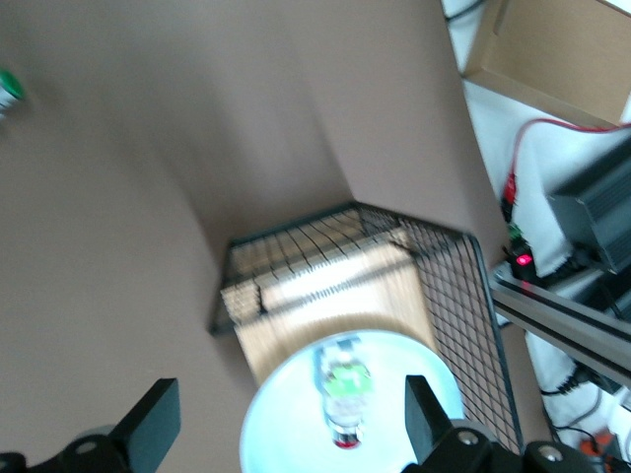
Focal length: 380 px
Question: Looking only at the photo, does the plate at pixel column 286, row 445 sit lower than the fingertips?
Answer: yes

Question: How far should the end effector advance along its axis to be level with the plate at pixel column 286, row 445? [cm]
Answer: 13.5 centimetres

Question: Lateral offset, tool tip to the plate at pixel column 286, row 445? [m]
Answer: left 0.016 metres

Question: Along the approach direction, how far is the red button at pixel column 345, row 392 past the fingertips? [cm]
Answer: 11.7 centimetres

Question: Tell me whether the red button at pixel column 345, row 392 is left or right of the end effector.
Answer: right

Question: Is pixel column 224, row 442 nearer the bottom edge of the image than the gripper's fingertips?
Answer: yes

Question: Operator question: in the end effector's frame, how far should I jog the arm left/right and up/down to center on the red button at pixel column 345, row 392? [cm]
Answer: right 3.0 centimetres; down 6.3 centimetres

